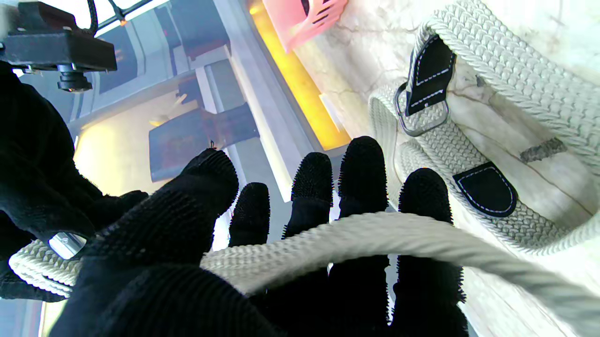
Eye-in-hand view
[request] Camera-wise, the buckle at pixel (419,116) or point (160,89), which is closer?
1. the buckle at pixel (419,116) 2. point (160,89)
[reply] 1.
[request] Please report the distance between the lens and point (393,44).
1. 24 centimeters 2. 42 centimeters 3. 74 centimeters 4. 14 centimeters
[reply] 1.
[request] Point (160,61) vs point (341,47): is the first one nearer the camera?
1. No 2. Yes
[reply] 1.
[request] Estimate how far from the lens point (461,74) is.
1. 18 centimeters 2. 8 centimeters 3. 4 centimeters
[reply] 1.
